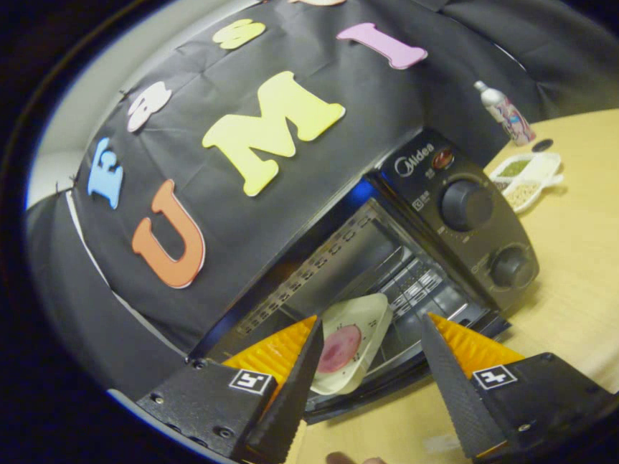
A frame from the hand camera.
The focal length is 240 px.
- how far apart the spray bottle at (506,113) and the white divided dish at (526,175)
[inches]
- Best guess: 7.2 inches.
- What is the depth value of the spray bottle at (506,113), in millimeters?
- Around 281 millimeters.
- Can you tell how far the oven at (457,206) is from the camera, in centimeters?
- The oven at (457,206) sits about 11.6 centimeters away.
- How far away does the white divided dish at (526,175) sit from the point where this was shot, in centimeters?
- 24.1 centimeters from the camera.
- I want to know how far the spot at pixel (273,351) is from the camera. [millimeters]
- Close to 99 millimeters.
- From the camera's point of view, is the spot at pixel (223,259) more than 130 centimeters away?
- No
